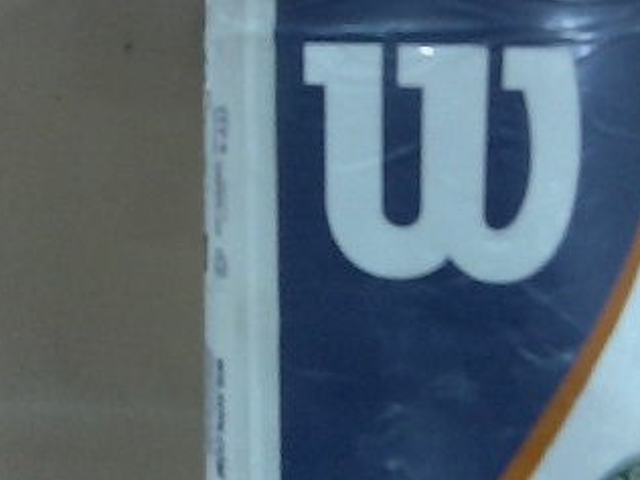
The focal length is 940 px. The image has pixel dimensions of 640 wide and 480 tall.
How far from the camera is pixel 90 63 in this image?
0.574ft

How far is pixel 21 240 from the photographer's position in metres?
0.178

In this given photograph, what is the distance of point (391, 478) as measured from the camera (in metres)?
0.125

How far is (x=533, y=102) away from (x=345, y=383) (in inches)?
1.70

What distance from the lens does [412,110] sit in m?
0.115

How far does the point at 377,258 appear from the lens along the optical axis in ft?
0.390

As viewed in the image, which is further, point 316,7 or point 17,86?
point 17,86

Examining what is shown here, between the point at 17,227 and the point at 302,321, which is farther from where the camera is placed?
the point at 17,227

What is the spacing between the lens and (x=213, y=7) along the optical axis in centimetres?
12.4

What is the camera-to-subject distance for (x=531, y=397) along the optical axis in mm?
126

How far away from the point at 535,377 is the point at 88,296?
0.094 m

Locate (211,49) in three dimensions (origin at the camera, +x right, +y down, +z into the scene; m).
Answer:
(-0.015, -0.026, 0.126)

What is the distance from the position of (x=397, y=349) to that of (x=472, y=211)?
0.020m

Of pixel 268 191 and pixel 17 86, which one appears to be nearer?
pixel 268 191

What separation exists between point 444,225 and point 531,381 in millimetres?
25

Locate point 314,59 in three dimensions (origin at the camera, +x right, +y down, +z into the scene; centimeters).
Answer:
(-0.1, -2.2, 11.5)

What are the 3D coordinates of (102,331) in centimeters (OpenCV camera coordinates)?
(-4.3, 1.8, 18.6)

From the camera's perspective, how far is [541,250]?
0.122 m

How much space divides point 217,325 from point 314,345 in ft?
0.059

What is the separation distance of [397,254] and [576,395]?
3.3 centimetres

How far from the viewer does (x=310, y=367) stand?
0.404ft
